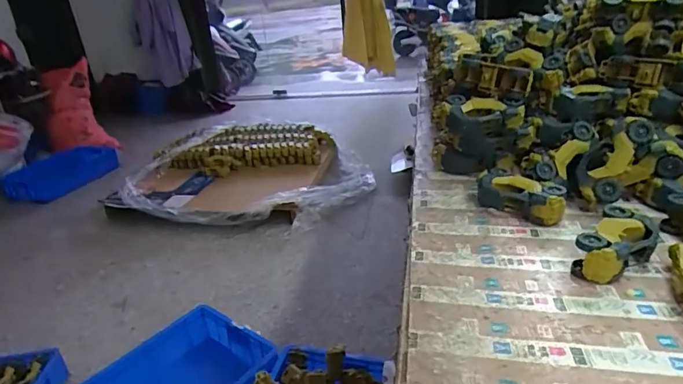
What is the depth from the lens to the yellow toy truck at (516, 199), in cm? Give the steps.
Opposite edges: (476, 183), (565, 212)
True size parallel to the image plane: about 16.9 cm
Size in the image = sqrt((565 - 476)^2 + (212 - 183)^2) = 94 px
Focal length: about 460 px
Distance from the camera = focal length * true size / size in the image = 460 * 16.9 / 94 = 82.7 cm
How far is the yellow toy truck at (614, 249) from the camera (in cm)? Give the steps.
Opposite edges: (574, 243), (657, 243)
True size parallel to the image plane: about 12.2 cm
Size in the image = 657 - 574 = 83 px
Distance from the camera = focal length * true size / size in the image = 460 * 12.2 / 83 = 67.6 cm
